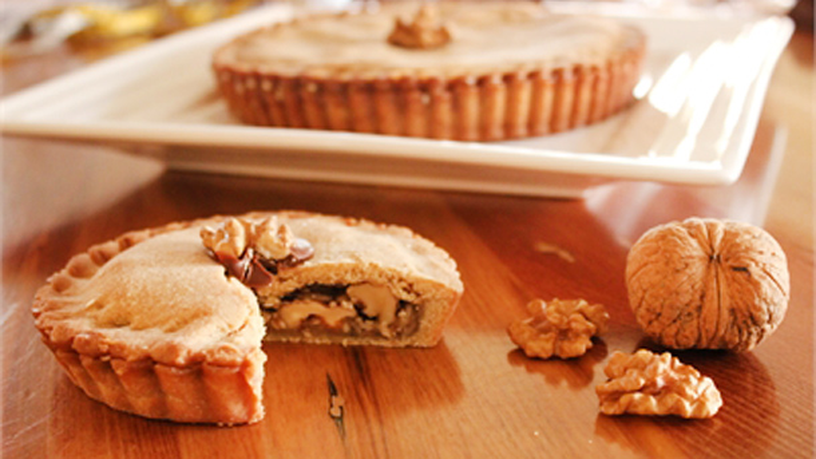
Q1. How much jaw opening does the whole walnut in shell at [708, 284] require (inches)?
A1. 1.5 in

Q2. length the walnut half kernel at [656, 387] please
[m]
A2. 0.028 m

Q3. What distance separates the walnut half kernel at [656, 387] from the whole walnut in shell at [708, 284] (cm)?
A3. 2.9 cm

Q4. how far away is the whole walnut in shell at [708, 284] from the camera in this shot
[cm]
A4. 28.0 cm

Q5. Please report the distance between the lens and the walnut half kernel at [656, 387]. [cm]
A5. 27.0 cm

